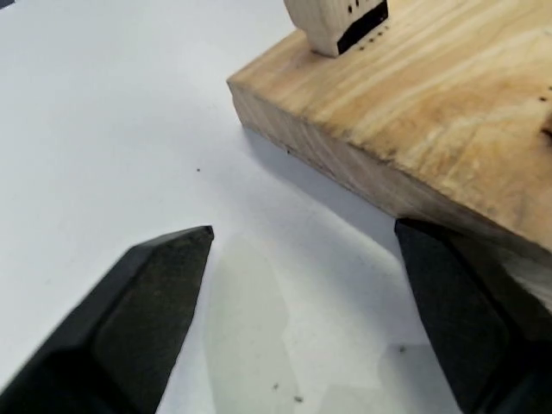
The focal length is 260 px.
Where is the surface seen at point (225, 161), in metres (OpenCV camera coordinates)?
(-0.032, -0.031, 0.136)

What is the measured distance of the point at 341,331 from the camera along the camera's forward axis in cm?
8.6

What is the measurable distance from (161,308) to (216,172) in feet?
0.267

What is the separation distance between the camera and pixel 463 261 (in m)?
0.061

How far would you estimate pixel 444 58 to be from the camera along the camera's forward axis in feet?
0.303

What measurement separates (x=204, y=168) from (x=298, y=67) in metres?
0.066

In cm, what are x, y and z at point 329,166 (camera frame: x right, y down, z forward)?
(1.8, -2.2, 10.7)

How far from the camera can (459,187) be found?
70 mm

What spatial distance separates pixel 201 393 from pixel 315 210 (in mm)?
77

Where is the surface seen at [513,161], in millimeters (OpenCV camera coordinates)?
(60, -16, 69)

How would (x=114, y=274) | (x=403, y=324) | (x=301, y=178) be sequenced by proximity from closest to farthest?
(x=114, y=274) → (x=403, y=324) → (x=301, y=178)

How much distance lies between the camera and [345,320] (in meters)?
0.088

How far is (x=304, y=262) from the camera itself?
101mm

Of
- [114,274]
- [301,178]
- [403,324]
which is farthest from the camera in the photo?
[301,178]

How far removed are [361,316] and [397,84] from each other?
81 mm

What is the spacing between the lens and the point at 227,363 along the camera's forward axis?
0.285ft

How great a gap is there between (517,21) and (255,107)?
0.349ft

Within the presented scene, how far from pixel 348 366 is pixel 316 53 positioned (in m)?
0.122

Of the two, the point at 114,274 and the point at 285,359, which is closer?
the point at 114,274

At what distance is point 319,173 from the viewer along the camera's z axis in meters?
0.121

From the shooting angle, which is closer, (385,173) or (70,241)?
(385,173)

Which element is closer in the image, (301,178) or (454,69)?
(454,69)

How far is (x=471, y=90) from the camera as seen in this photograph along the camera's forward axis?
8.2 centimetres
